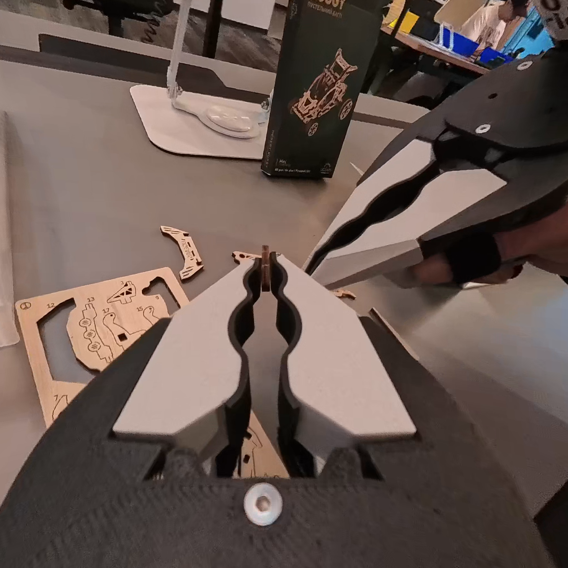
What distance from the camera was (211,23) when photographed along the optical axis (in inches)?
67.15

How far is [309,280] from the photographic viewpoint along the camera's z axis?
11.3 centimetres

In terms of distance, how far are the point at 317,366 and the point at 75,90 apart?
0.443 m

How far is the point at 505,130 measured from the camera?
0.145 metres

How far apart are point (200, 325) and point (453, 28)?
3.361 m

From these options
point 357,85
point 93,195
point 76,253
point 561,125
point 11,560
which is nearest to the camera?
point 11,560

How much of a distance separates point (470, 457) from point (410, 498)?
0.060 feet

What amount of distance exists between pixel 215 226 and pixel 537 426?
11.90 inches

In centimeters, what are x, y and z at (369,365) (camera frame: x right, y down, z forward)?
(2.1, 2.1, 8.0)

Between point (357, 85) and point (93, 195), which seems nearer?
point (93, 195)

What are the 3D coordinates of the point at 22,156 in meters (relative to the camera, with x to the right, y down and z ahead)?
(-0.221, -0.106, 0.247)

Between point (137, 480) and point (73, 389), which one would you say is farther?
point (73, 389)

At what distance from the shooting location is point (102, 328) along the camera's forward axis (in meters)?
0.173

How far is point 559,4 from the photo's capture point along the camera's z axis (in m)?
0.132

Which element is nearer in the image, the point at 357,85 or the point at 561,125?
the point at 561,125

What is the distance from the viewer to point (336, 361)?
80 millimetres

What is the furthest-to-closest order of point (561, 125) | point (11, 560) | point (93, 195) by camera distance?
point (93, 195) → point (561, 125) → point (11, 560)

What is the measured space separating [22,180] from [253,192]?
0.654ft

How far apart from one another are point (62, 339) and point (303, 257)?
19.6cm

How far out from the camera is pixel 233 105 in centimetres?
46.3

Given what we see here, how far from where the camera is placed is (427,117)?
18.3 cm

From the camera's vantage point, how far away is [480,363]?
0.273 meters

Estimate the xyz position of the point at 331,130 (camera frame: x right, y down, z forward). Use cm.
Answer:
(5.2, -17.4, 36.0)
